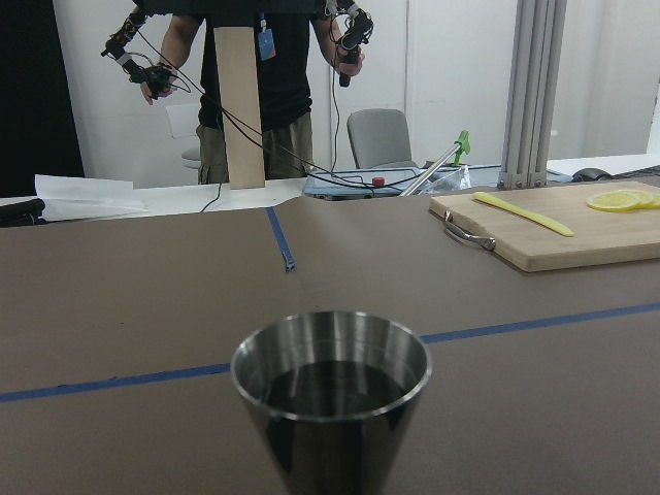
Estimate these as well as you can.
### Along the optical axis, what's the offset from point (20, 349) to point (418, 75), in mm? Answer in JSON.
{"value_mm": 2152}

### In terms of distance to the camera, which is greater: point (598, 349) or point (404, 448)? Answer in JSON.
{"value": "point (598, 349)"}

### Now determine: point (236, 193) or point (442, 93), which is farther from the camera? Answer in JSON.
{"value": "point (442, 93)"}

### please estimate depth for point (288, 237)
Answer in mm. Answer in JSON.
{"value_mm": 571}

